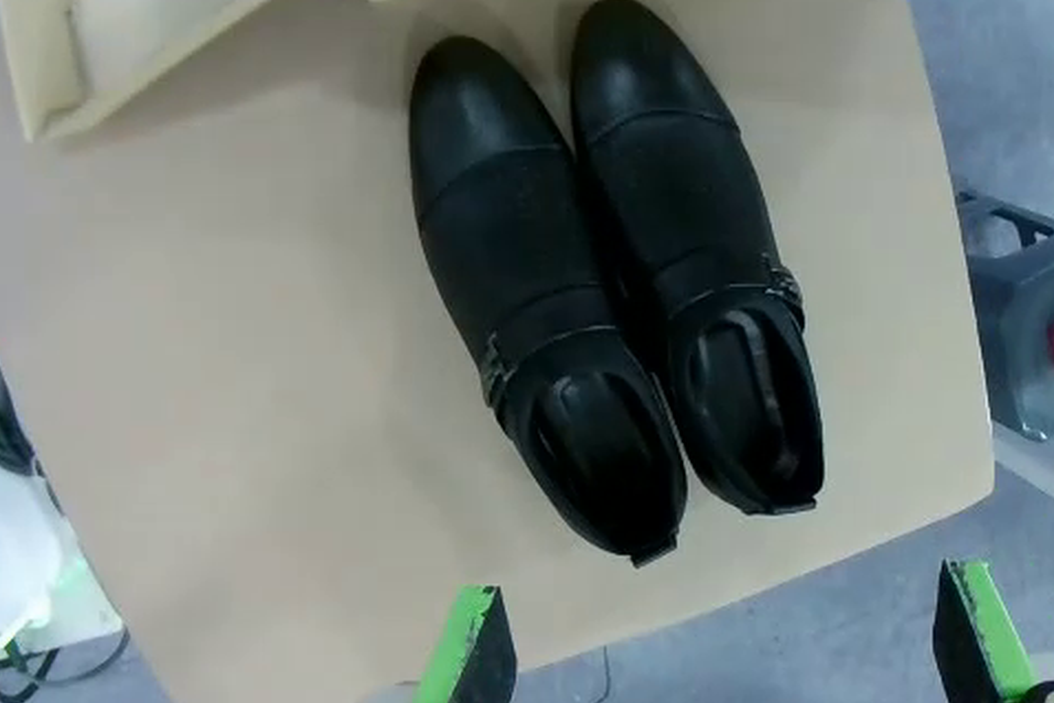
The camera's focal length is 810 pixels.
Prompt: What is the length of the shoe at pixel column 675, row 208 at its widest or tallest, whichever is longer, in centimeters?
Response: Approximately 26.2cm.

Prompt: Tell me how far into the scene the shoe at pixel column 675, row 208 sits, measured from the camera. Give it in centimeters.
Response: Approximately 35.3cm.

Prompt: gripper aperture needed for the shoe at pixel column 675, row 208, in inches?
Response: Approximately 2.9in.

